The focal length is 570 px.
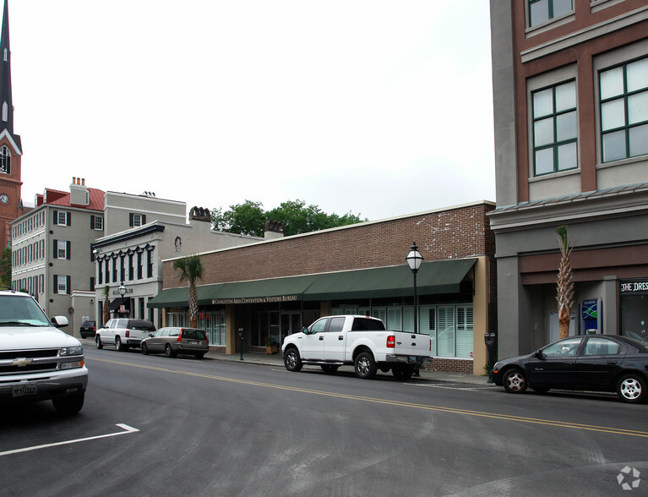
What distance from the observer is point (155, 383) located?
14641 millimetres

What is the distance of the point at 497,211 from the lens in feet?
60.4

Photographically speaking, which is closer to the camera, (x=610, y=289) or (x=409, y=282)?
(x=610, y=289)

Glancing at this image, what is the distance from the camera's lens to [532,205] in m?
17.6

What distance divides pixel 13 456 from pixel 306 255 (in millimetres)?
20342

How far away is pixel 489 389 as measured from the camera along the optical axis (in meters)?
15.0

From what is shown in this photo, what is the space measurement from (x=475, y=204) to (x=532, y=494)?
14.9 meters

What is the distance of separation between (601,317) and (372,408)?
30.1 feet

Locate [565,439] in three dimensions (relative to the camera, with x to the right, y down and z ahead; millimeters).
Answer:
(3286, 2591, 7809)

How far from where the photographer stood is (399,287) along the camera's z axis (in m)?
20.3

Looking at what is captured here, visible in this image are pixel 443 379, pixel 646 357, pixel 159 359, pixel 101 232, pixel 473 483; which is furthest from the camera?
pixel 101 232

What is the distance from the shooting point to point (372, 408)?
1053cm

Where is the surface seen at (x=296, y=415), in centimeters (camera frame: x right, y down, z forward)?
(-46, 283, 973)

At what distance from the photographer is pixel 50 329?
956 centimetres

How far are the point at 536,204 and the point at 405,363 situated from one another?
636 cm

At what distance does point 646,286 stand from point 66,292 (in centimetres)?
5545

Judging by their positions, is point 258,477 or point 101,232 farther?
point 101,232

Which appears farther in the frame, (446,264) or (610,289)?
(446,264)

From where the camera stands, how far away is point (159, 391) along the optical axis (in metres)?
13.0

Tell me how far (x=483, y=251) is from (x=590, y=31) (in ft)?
24.1

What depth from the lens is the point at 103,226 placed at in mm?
60938

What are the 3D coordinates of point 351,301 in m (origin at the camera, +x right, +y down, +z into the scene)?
(1.18, 2.24, 24.34)

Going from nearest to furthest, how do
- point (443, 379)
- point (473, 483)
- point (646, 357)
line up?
point (473, 483)
point (646, 357)
point (443, 379)
